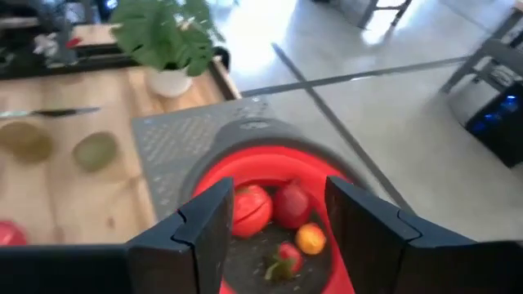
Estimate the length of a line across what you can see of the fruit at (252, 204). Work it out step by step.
True size ~ 5.0 cm
Endpoints: (251, 234), (254, 185)
Size in the image = sqrt((254 - 251)**2 + (234 - 185)**2) = 49 px
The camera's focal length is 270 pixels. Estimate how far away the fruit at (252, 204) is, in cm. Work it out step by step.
Depth = focal length * true size / size in the image = 270 * 5.0 / 49 = 27.6 cm
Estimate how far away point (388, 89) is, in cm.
226.8
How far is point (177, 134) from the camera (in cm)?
36.3
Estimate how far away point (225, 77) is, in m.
0.646
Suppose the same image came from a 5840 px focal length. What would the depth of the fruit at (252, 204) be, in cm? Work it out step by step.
Depth = focal length * true size / size in the image = 5840 * 5.0 / 49 = 595.9 cm
